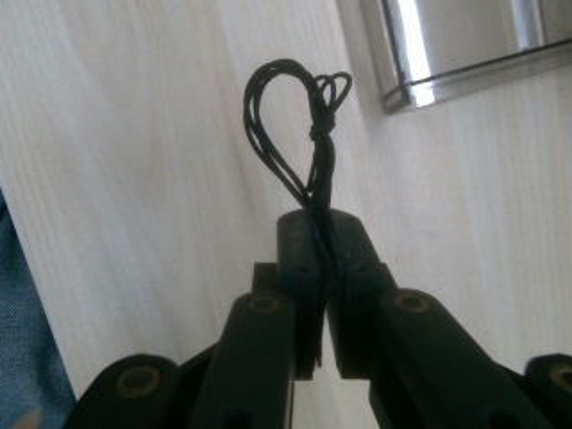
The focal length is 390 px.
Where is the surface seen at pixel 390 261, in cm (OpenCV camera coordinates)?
(4.5, 2.1, 17.0)

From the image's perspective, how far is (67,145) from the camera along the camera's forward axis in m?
0.159

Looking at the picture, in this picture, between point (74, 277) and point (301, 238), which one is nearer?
point (301, 238)

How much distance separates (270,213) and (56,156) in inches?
3.64

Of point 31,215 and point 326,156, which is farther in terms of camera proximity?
point 31,215

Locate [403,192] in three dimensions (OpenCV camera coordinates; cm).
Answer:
(4.9, -0.9, 16.5)

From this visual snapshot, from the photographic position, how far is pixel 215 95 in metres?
0.158

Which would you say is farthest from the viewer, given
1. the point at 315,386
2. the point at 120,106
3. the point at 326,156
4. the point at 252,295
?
the point at 315,386

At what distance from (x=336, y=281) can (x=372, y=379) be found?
0.066 ft

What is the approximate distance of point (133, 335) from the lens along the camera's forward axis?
0.567 feet

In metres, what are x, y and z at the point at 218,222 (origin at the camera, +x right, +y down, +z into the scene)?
(-0.029, 0.003, 0.166)

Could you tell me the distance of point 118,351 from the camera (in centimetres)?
17.4

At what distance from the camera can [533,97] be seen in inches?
6.28

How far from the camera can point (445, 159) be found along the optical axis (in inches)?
6.42

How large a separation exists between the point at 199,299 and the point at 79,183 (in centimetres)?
7.1

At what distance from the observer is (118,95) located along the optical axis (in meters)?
0.157

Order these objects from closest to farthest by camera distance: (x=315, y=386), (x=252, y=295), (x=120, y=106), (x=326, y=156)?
1. (x=252, y=295)
2. (x=326, y=156)
3. (x=120, y=106)
4. (x=315, y=386)

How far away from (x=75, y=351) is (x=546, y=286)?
212 mm

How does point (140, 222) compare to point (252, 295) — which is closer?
point (252, 295)

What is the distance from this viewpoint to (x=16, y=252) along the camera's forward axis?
204 mm

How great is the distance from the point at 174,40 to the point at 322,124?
0.305 ft

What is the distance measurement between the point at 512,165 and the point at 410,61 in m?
0.061

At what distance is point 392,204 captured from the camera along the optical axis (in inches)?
6.53
